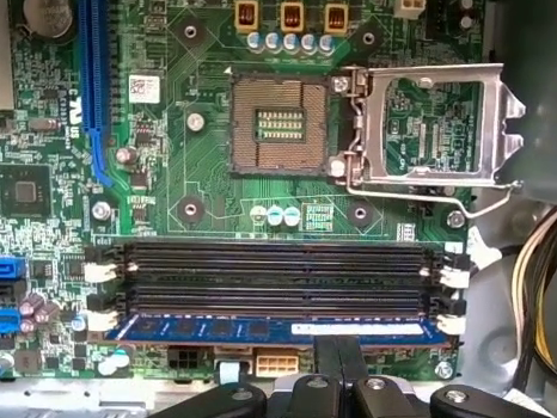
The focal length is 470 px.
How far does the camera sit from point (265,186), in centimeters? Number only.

20.9

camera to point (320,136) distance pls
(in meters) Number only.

0.205

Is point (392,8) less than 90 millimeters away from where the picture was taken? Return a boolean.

False

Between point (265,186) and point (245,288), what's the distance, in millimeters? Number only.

46

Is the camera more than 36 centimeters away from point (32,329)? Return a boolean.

False

